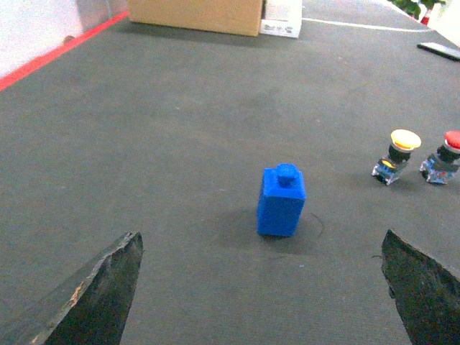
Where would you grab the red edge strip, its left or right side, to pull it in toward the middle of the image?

right

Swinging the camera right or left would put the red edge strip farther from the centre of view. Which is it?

right

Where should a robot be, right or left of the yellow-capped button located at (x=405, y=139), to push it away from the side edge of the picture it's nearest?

right

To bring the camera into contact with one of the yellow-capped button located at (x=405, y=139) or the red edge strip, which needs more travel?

the red edge strip

